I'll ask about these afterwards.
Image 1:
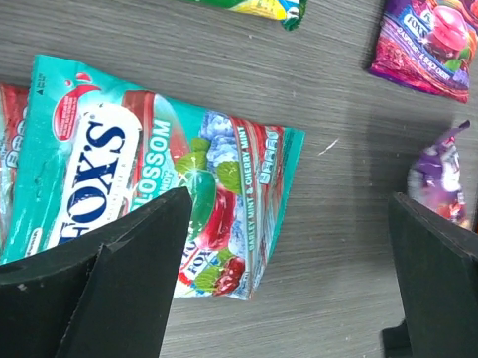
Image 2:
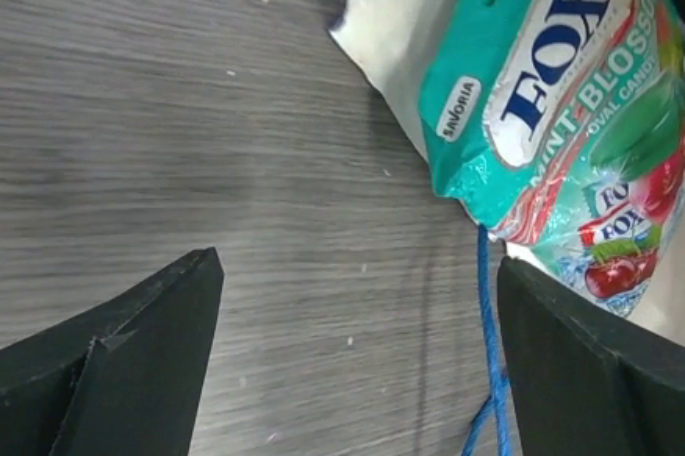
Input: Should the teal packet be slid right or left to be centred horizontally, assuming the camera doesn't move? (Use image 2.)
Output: left
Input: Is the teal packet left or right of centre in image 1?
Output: left
